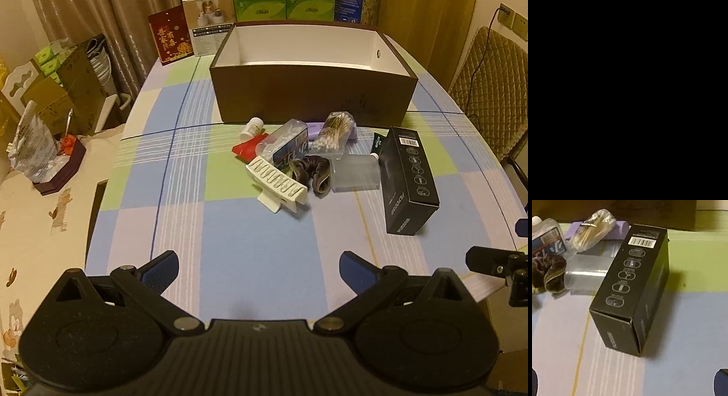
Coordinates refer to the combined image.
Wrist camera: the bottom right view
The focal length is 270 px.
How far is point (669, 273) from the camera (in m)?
0.361
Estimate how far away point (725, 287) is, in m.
0.337
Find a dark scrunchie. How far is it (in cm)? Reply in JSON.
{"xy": [549, 271], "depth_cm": 34.6}
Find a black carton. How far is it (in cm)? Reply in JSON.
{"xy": [632, 287], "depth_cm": 25.5}
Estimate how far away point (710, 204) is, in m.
0.435
